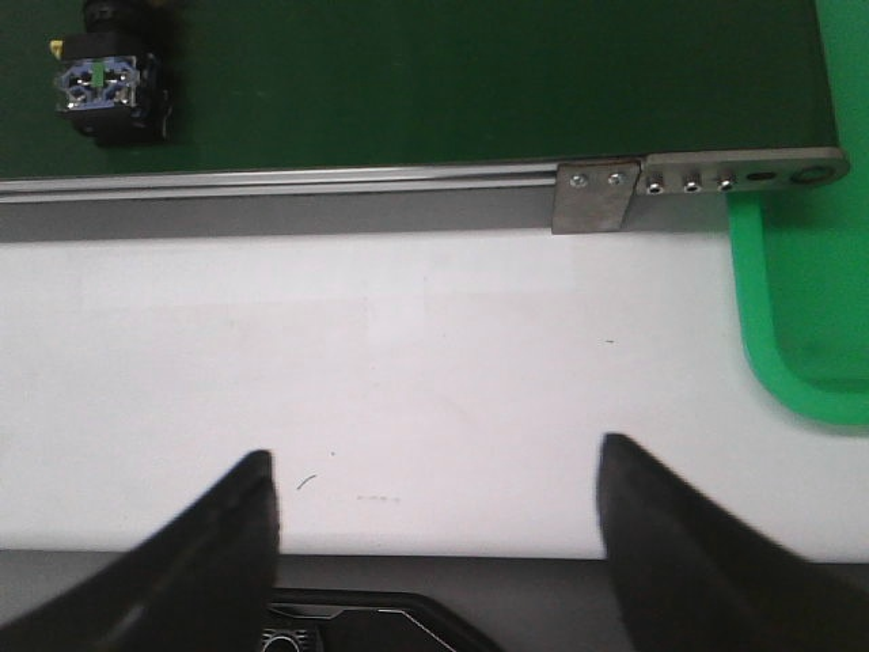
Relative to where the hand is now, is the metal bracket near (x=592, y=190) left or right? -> Right.
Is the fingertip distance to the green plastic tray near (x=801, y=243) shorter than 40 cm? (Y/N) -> Y.
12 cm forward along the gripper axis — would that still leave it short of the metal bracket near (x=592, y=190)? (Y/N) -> Y.
